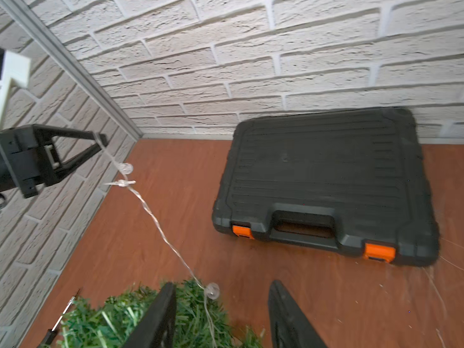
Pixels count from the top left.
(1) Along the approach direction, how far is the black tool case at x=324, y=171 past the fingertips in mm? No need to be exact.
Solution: 295
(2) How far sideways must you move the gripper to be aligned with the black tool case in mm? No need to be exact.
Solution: right 186
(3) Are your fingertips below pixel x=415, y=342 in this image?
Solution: no
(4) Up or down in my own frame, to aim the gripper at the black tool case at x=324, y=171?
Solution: down
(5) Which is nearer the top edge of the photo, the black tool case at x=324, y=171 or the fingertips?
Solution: the black tool case at x=324, y=171
